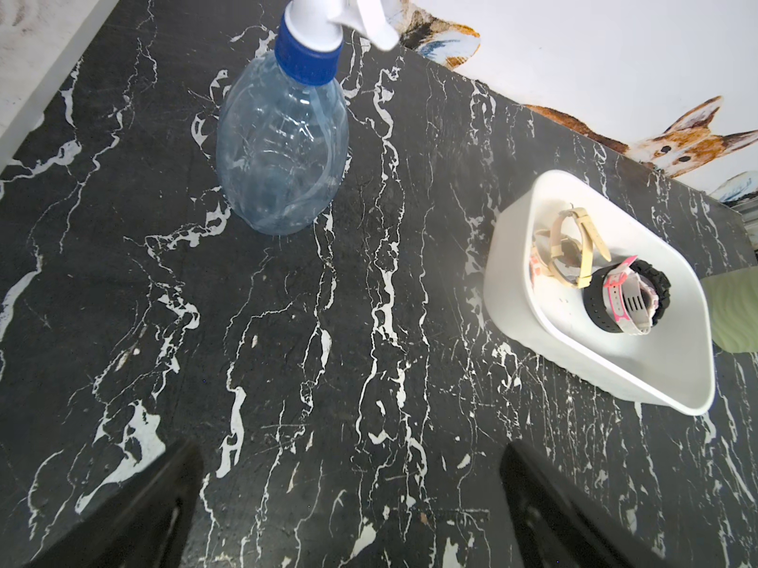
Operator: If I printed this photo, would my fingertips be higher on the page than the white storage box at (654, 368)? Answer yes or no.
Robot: No.
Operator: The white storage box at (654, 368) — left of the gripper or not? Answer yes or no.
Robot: No.
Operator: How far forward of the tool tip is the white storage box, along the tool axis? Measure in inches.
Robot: 8.1in.
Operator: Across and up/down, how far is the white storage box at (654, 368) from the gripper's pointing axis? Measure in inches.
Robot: Right by 13.0in, then down by 6.0in.
